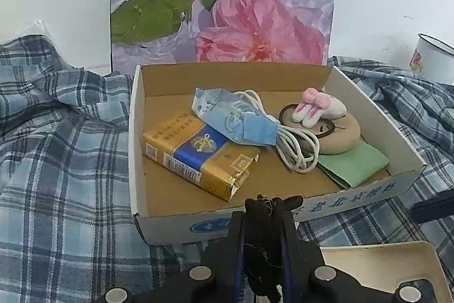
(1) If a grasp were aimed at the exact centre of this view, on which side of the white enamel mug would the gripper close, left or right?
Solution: Left.
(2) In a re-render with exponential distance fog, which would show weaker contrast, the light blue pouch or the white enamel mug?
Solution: The white enamel mug.
